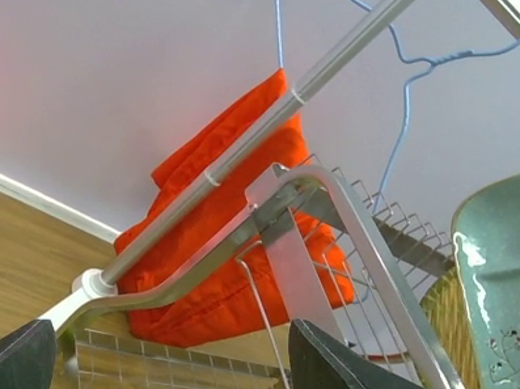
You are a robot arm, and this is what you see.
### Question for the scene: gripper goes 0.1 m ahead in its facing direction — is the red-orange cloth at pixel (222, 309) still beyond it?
yes

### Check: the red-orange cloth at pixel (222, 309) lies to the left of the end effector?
no

